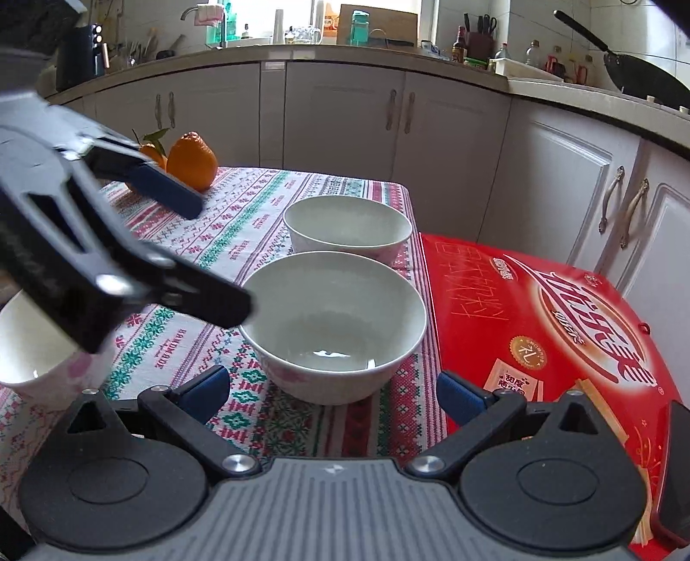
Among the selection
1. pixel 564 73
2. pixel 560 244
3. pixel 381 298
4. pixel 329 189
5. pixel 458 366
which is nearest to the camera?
pixel 381 298

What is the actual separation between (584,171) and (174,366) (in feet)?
2.626

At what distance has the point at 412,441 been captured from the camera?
0.169 metres

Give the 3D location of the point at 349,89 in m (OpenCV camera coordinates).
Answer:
(0.051, -0.669, 0.883)

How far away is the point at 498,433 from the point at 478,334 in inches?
8.47

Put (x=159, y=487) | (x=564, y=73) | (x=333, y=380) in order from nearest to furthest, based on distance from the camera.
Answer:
(x=159, y=487), (x=333, y=380), (x=564, y=73)

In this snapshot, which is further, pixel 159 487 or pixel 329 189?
pixel 329 189

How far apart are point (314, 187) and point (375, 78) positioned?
26.01 inches

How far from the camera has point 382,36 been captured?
1.045 meters

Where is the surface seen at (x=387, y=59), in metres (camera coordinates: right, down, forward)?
(0.164, -0.731, 0.786)

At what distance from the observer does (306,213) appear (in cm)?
30.2

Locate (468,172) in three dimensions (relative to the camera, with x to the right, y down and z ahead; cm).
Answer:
(47.8, -44.1, 101.6)

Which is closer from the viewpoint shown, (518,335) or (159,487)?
(159,487)

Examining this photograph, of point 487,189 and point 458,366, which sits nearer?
point 458,366

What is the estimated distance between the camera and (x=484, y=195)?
1.057m

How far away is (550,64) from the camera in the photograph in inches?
31.74

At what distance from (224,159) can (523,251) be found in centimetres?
105.3

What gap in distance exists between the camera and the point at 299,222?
29.3 centimetres

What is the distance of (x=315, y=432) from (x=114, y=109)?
1406mm

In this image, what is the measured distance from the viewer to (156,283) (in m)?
0.085

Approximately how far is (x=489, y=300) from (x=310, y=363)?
20.2cm

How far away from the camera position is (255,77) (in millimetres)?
865

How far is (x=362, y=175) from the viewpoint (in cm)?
107.2
